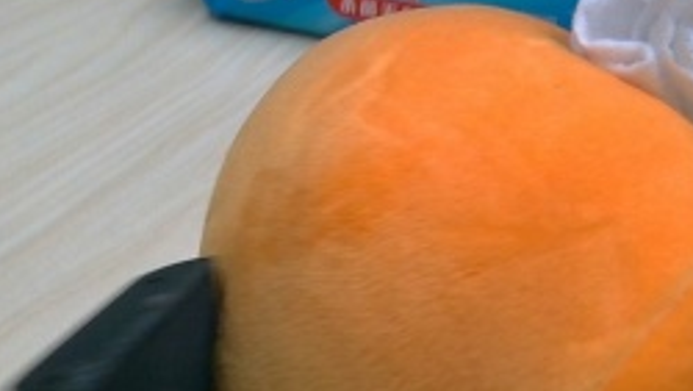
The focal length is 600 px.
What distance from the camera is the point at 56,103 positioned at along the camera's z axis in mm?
264

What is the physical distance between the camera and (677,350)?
0.070m

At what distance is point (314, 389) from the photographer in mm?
75

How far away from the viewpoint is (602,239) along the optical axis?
0.072 metres

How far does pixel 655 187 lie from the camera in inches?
2.99

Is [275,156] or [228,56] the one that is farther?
[228,56]

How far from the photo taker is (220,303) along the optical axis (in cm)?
8.8

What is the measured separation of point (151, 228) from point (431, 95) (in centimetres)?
15.6

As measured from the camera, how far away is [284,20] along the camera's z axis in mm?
310

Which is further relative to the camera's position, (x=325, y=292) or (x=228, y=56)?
(x=228, y=56)

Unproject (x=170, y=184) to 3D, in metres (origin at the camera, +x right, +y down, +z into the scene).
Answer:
(-0.063, -0.004, 0.231)

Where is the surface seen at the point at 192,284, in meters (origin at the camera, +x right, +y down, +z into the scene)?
(-0.020, 0.012, 0.081)

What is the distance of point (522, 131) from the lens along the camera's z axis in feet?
0.254

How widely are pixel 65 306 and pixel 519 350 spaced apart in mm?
160

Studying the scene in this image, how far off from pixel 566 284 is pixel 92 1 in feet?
1.050

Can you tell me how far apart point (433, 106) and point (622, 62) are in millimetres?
43

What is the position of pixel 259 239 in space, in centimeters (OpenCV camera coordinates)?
(-1.2, 0.6, 8.5)

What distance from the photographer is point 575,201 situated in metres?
0.073

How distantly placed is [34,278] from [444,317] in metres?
0.166

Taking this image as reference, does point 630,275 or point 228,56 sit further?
point 228,56

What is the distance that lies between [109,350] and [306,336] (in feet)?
0.075
